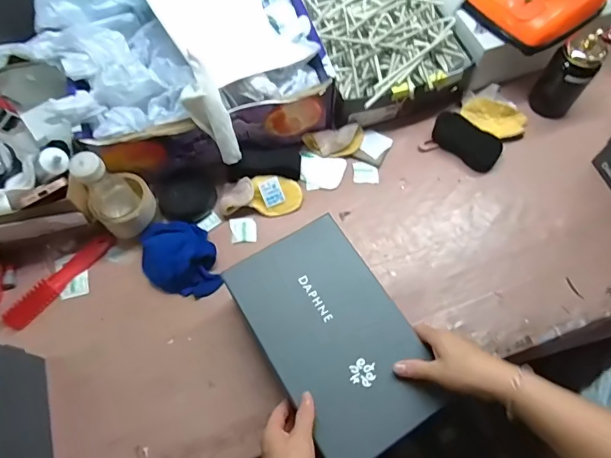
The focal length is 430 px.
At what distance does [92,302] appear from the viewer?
685 mm

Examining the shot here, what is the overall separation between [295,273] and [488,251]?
0.343 meters

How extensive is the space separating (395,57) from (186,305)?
1.804 ft

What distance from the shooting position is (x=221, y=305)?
0.677 metres

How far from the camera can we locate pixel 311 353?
550 mm

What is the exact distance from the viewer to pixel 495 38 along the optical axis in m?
0.742

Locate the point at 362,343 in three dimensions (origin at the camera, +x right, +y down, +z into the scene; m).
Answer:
(0.074, 0.147, 0.555)

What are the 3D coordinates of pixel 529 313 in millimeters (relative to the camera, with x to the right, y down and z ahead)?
(347, 131, 661)

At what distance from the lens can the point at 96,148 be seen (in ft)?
2.140

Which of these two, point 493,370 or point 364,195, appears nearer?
point 493,370

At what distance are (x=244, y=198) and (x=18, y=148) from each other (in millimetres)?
374

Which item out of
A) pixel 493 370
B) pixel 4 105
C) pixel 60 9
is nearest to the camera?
pixel 493 370

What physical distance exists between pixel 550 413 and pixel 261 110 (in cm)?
54.1

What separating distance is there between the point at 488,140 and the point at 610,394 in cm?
47.7

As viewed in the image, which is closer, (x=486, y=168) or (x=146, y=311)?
(x=146, y=311)

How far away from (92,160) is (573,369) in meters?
0.876

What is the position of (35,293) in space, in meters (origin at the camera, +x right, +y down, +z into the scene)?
(-0.420, 0.100, 0.686)

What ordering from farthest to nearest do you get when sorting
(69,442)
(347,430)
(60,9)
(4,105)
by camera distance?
(4,105), (60,9), (69,442), (347,430)

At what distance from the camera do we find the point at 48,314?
2.224 ft

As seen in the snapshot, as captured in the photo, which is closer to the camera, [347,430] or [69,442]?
[347,430]

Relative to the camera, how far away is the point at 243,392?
62.3cm

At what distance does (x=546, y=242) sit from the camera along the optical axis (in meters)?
0.714

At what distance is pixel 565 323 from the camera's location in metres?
0.652
